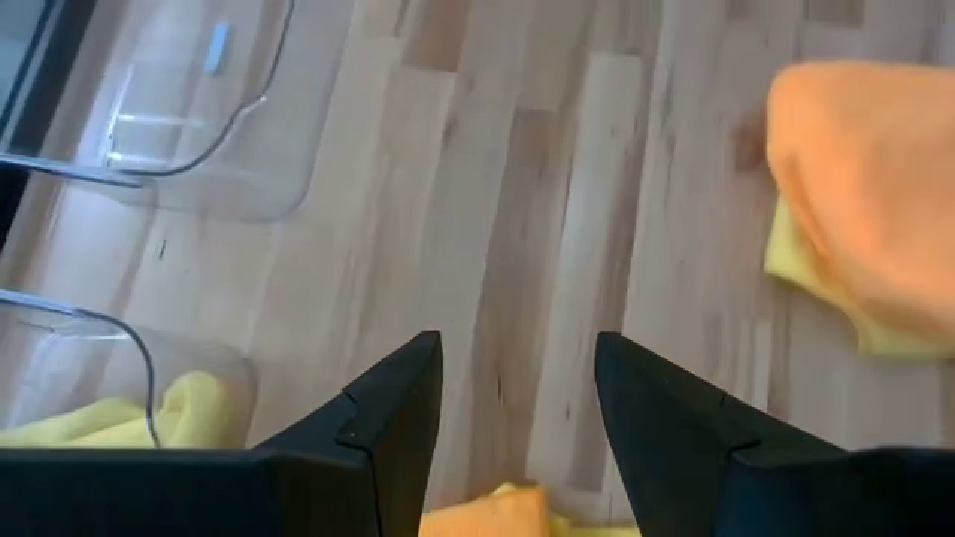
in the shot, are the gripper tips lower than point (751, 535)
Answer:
no
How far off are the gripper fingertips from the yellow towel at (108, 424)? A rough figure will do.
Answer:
27 cm
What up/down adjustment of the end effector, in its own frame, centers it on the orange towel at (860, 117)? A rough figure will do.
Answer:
up: 5 cm
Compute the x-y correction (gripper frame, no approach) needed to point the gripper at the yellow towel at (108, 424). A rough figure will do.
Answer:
left: 22 cm and down: 11 cm
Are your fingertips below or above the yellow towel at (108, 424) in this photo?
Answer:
above
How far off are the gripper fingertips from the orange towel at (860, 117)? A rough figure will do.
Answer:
28 cm
